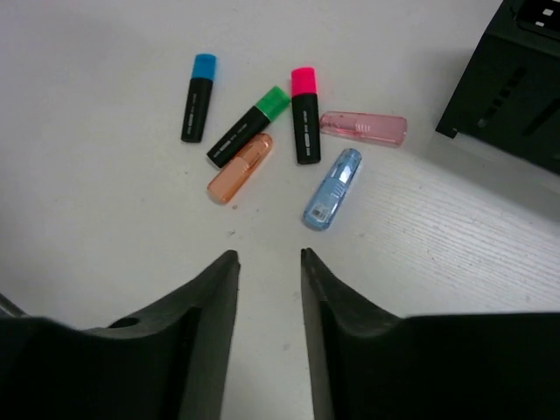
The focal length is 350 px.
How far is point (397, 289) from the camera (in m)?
0.307
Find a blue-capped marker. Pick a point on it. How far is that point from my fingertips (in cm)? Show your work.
Where the fingertips would meet: at (269, 257), depth ≈ 14.9 cm
Blue-capped marker: at (201, 83), depth ≈ 38.4 cm
Ahead = object depth - fingertip depth = 38.4 - 14.9 = 23.5 cm
Right of the fingertips ≈ -8.4 cm
Down from the fingertips ≈ -16.3 cm
Distance = sqrt(ahead^2 + right^2 + down^2) = sqrt(23.5^2 + (-8.4)^2 + (-16.3)^2) = 29.8 cm
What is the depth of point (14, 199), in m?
0.408
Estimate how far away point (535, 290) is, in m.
0.286
